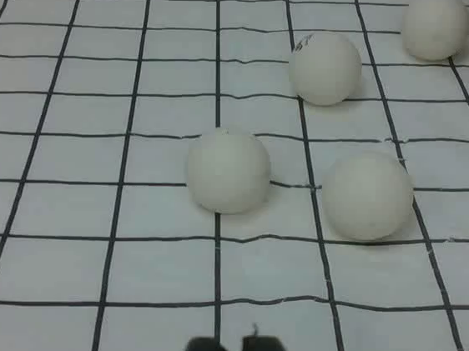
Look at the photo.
- I'd like to know the width of the ball seen at 325,58. Answer in centimeters. Roughly is fine. Digits only.
= 4
- At what distance from the camera does the ball seen at 325,58 appear? Answer in centimeters. Roughly is fine. Digits only.
= 40
